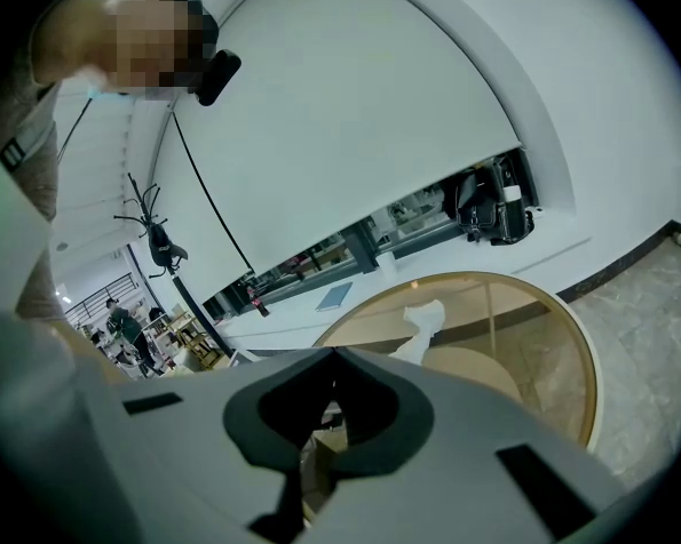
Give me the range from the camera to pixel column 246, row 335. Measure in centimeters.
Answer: 142.4
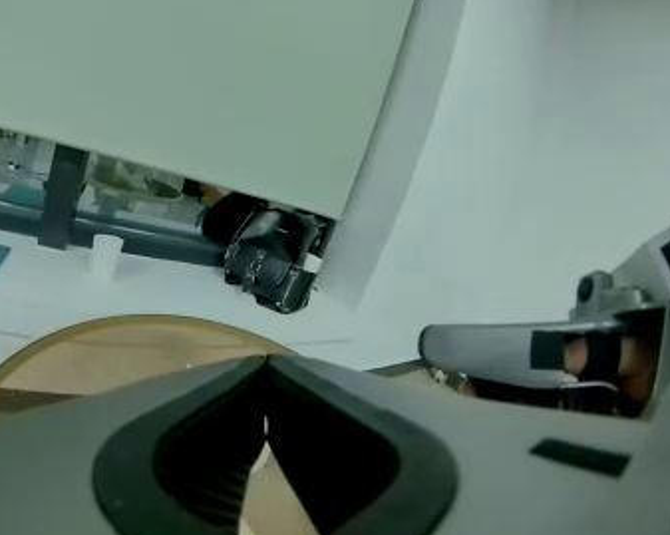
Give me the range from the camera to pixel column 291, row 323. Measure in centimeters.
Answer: 88.7
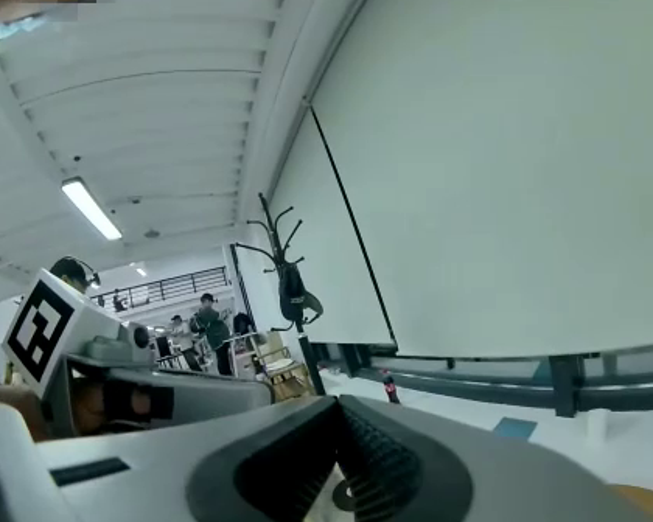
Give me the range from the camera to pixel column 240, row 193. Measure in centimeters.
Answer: 302.7
